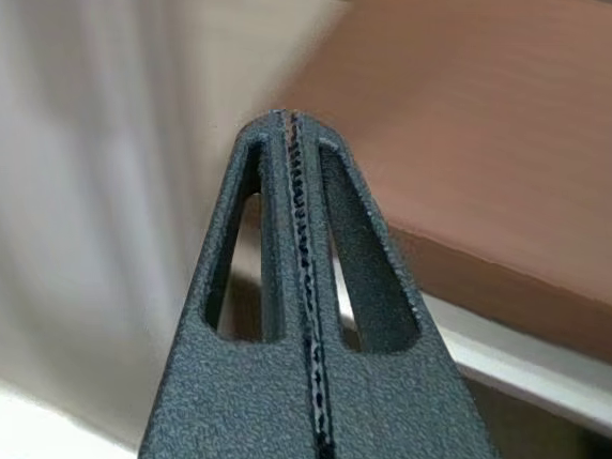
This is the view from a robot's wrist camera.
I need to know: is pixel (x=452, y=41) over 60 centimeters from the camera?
yes
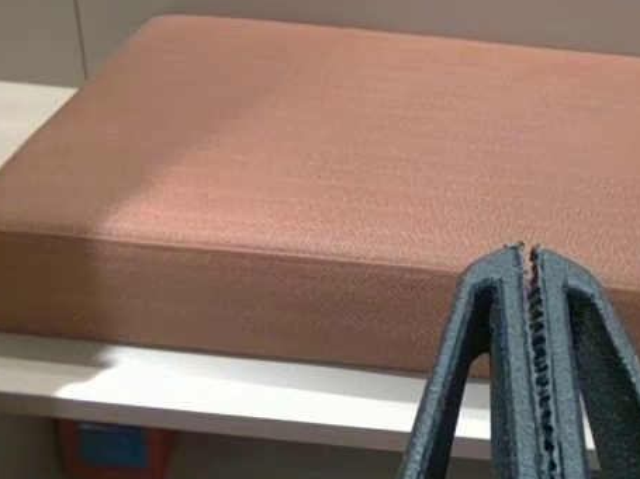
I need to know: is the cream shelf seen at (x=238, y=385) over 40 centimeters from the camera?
yes
